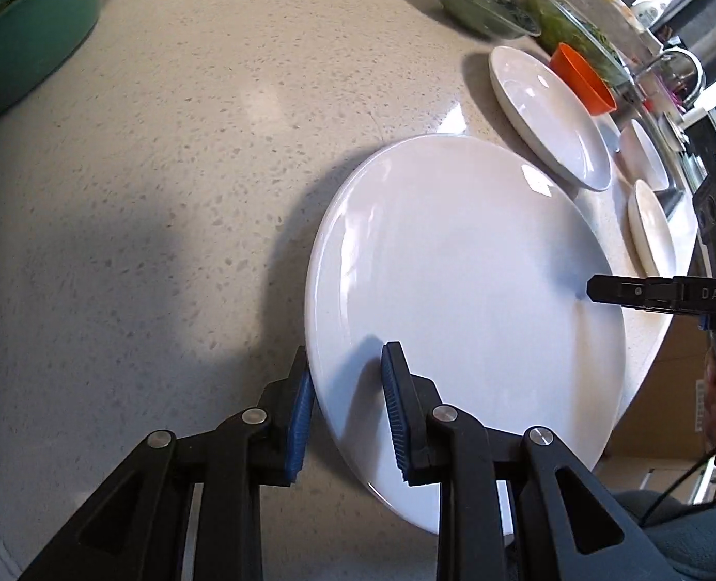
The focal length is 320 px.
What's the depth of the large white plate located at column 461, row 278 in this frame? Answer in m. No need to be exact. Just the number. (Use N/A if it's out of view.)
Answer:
0.18
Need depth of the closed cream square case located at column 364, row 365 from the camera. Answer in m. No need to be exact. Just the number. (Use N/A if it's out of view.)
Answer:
N/A
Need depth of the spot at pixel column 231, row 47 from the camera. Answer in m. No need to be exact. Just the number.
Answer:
0.18
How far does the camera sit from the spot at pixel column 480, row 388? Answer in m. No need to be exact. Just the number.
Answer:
0.17
